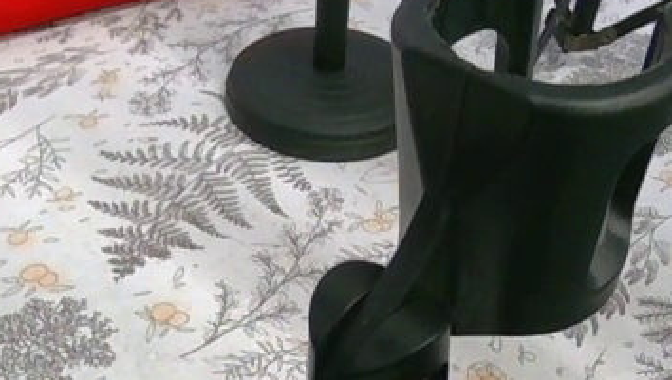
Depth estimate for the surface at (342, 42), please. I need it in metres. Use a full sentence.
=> The surface at (342, 42) sits 0.436 m from the camera.
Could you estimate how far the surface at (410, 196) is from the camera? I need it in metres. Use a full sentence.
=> Measured from the camera, the surface at (410, 196) is 0.120 m away.
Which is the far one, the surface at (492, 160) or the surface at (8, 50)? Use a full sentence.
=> Of the surface at (492, 160) and the surface at (8, 50), the one with the larger depth is the surface at (8, 50).
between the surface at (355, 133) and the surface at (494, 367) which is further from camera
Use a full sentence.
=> Of the surface at (355, 133) and the surface at (494, 367), the one sitting further away is the surface at (355, 133).
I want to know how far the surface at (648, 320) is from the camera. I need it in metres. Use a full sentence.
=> The surface at (648, 320) appears at a camera distance of 0.345 m.
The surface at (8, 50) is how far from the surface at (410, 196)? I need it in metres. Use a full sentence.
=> A string stretched from the surface at (410, 196) to the surface at (8, 50) would measure 0.416 m.
